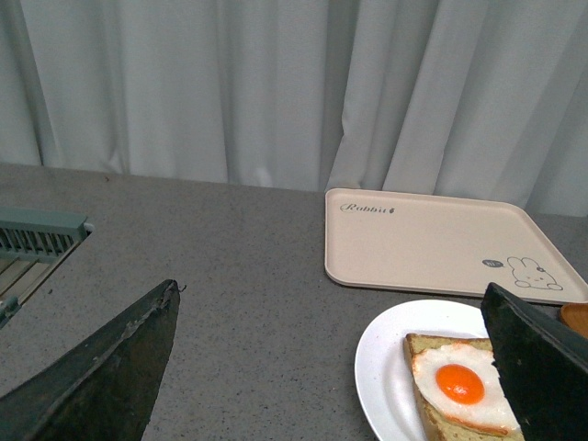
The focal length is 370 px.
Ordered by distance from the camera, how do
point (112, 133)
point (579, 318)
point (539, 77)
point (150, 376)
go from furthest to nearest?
1. point (112, 133)
2. point (539, 77)
3. point (579, 318)
4. point (150, 376)

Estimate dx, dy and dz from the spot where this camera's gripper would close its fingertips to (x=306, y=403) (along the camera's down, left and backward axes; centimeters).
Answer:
(15.5, -0.2, -25.6)

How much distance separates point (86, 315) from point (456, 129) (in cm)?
63.1

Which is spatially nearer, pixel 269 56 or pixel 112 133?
pixel 269 56

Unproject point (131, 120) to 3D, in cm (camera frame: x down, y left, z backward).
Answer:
(-19.6, 30.0, -67.7)

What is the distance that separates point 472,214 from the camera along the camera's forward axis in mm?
689

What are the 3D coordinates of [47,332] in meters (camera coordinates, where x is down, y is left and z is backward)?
(0.120, 0.279, -0.411)

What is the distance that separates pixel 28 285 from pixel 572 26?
0.882 meters

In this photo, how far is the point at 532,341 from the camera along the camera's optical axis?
0.079 meters

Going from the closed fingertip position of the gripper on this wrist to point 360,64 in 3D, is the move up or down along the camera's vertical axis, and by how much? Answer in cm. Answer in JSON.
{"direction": "up", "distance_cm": 26.7}

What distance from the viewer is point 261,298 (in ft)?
1.551

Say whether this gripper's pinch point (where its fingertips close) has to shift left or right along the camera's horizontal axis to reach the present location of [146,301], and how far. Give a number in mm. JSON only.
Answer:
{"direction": "left", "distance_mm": 45}

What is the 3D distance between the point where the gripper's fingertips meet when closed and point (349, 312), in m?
0.375

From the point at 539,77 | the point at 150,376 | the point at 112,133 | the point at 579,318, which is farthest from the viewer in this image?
the point at 112,133

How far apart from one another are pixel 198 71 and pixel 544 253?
64.9 cm

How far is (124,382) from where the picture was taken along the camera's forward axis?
0.239 ft

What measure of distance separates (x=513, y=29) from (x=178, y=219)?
0.595 m

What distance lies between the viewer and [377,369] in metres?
0.371

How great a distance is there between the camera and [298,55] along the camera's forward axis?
578 millimetres

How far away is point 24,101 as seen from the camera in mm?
684

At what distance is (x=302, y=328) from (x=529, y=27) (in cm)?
54.2

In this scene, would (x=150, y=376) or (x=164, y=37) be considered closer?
(x=150, y=376)

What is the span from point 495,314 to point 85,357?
0.093m

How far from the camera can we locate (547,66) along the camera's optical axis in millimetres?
557

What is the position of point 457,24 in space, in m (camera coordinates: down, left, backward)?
(-0.295, -0.240, -0.530)

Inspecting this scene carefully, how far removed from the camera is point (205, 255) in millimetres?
540

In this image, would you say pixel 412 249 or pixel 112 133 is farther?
pixel 112 133
